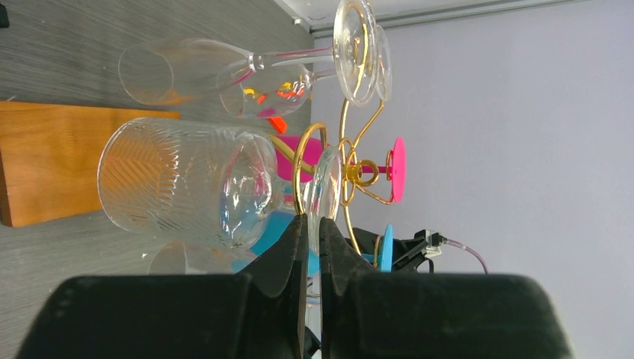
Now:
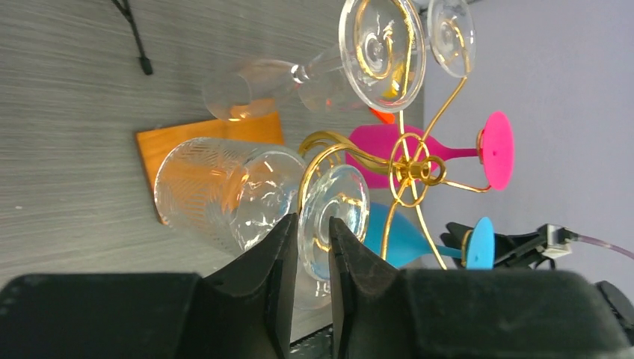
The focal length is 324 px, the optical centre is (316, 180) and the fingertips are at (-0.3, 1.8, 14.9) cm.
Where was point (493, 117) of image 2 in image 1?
[397, 141]
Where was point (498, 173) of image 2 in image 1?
[397, 189]
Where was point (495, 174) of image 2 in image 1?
[396, 189]
